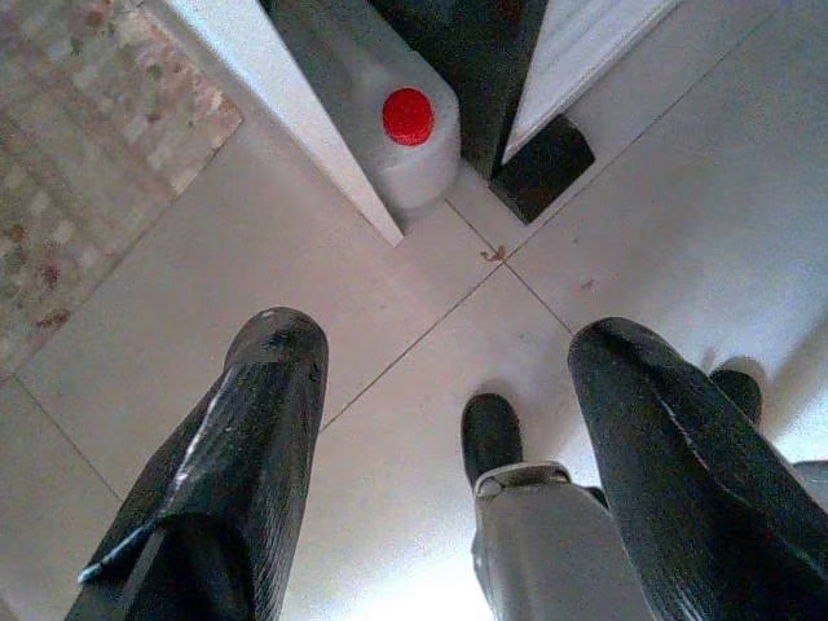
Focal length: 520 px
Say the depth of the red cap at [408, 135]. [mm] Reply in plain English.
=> The camera sees the red cap at [408, 135] at a depth of 449 mm.
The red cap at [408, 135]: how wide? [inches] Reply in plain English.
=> Width-wise, the red cap at [408, 135] comes in at 1.7 in.
